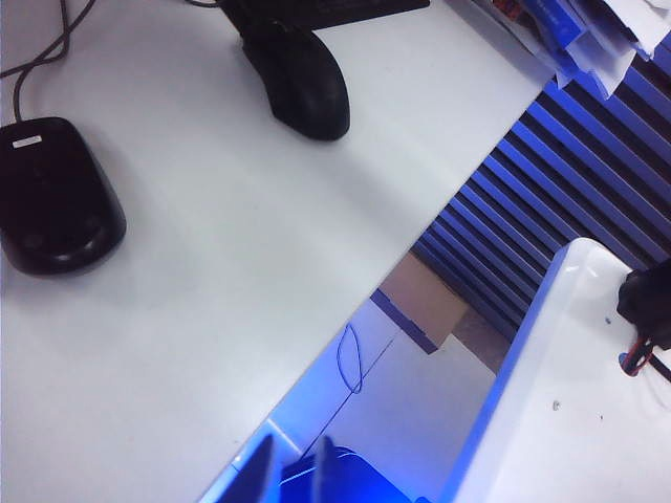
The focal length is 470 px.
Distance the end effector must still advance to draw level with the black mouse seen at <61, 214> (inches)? 6 inches.
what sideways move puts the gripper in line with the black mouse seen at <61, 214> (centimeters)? Left 13 centimeters.
